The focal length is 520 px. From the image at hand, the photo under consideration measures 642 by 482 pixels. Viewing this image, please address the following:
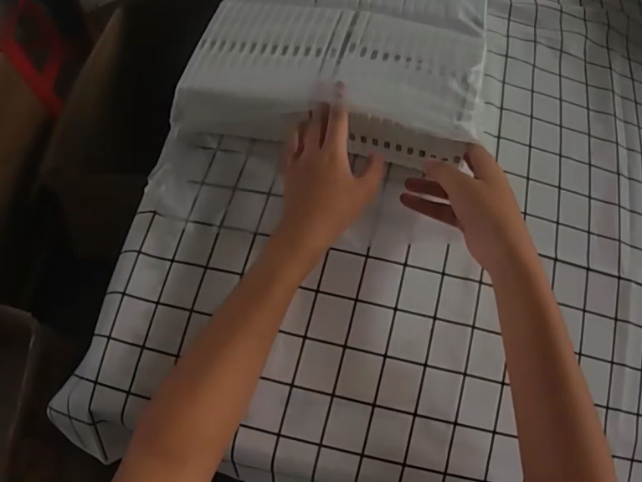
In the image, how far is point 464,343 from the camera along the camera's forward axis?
0.465m

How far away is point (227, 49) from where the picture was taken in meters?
0.537

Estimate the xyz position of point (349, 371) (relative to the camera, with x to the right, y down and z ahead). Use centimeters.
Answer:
(2.6, 11.9, 46.1)

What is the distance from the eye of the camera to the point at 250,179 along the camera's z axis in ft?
1.811

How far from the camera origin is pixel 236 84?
515 millimetres

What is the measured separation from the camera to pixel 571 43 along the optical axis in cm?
62.7

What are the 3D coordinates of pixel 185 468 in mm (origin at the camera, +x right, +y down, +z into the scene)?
(-100, 160, 334)

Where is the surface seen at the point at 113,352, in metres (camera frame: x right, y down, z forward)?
(-0.208, 0.104, 0.475)

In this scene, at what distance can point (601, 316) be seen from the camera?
1.535 ft

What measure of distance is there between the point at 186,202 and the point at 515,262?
0.344 metres

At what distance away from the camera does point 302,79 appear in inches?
20.22

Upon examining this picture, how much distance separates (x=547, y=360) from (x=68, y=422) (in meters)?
0.465

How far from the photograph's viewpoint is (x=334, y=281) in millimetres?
501

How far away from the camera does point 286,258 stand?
0.411 meters
